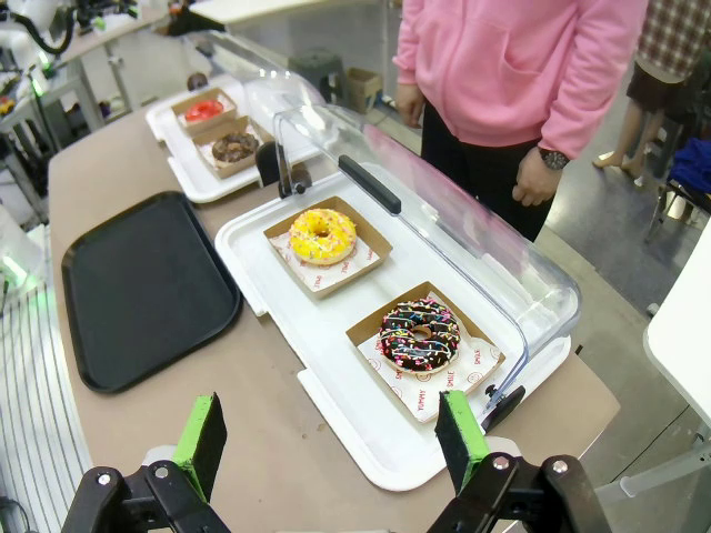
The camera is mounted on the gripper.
Which is nearer in depth, the black tray or the red-glazed donut at (203, 110)? black tray
What would you say the width of the yellow donut at (322, 233) is? Use inches. Just the number. 3.5
How far is the yellow donut at (322, 233) from me, looking through this camera? Use inches. Just the number. 21.9
What's the straight distance from the red-glazed donut at (203, 110) over to the black tray at (151, 291)? Use inches. Just the number. 19.0
